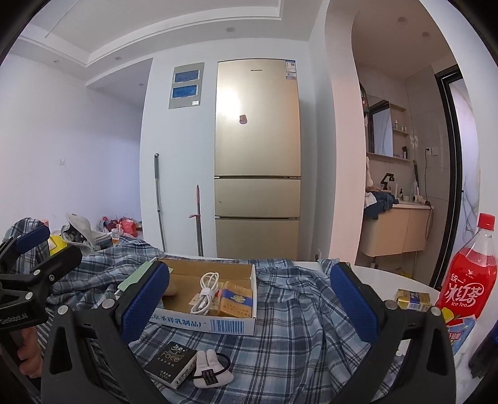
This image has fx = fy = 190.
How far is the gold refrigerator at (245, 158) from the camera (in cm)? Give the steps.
Actual size ~ 51.2 cm
Endpoints: (215, 158), (300, 159)
Size in pixels = sqrt((300 - 215)**2 + (159 - 158)**2) = 85 px
Depth = focal length * actual size / size in pixels = 190 * 51.2 / 85 = 114.4 cm
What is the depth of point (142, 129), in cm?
162.5
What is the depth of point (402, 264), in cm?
154.6
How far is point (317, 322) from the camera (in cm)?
24.8
